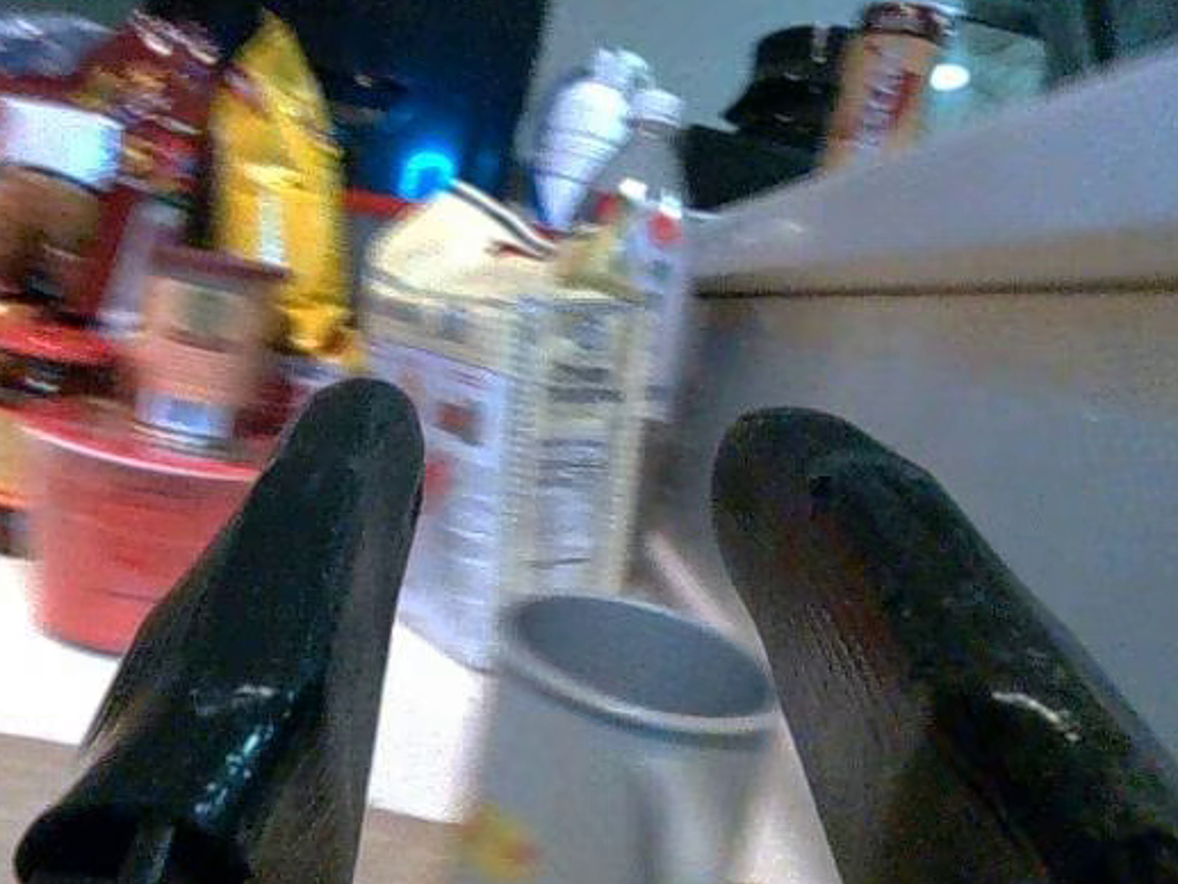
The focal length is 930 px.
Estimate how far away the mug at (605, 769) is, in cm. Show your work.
True size ≈ 7.0 cm
Opposite edges: (479, 747), (759, 797)
Size in pixels = sqrt((759 - 479)^2 + (797 - 747)^2) = 284 px
Depth = focal length * true size / size in pixels = 930 * 7.0 / 284 = 22.9 cm
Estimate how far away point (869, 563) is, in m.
0.070
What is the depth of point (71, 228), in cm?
47.1
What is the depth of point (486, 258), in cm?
46.3
